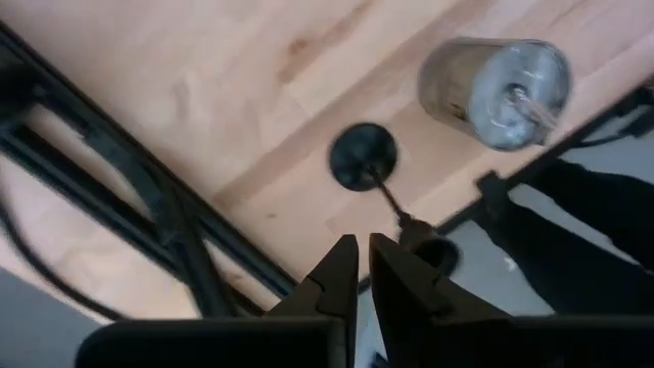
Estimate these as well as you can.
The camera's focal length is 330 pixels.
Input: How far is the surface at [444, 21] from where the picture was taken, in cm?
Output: 27.8 centimetres
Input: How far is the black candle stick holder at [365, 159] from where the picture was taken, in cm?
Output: 32.2 centimetres
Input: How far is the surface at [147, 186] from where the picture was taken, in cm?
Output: 27.2 centimetres
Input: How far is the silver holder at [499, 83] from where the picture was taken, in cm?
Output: 21.6 centimetres
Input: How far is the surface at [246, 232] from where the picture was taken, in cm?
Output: 34.0 centimetres
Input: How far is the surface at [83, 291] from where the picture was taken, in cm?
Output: 34.6 centimetres
